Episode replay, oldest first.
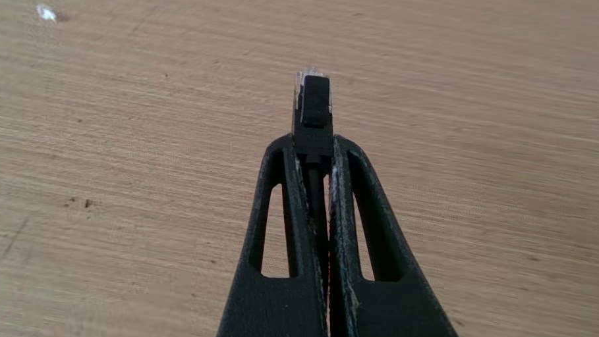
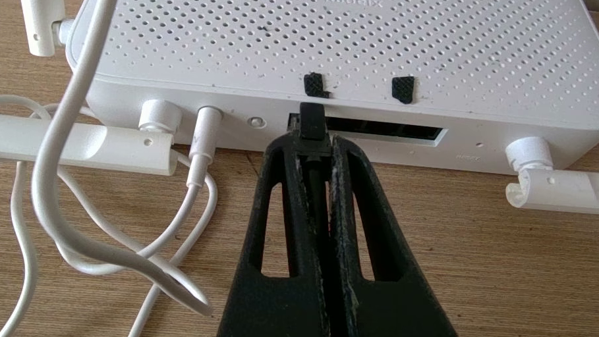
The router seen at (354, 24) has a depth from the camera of 6.5 inches.
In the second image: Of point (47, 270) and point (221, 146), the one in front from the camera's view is point (47, 270).
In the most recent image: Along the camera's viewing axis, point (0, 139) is 5.3 inches out.
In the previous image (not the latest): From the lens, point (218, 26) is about 7.9 inches away.
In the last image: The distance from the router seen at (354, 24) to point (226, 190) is 3.2 inches.
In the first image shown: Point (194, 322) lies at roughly 5.8 inches from the camera.
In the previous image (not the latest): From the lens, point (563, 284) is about 6.4 inches away.
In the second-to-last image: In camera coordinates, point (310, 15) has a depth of 8.2 inches.
